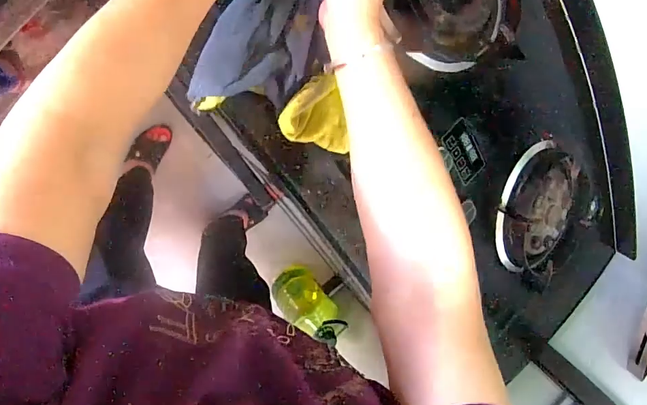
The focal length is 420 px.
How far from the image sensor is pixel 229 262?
1.064m

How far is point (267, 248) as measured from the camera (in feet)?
4.926

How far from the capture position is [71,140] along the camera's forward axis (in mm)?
182

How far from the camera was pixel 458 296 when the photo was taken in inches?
11.40
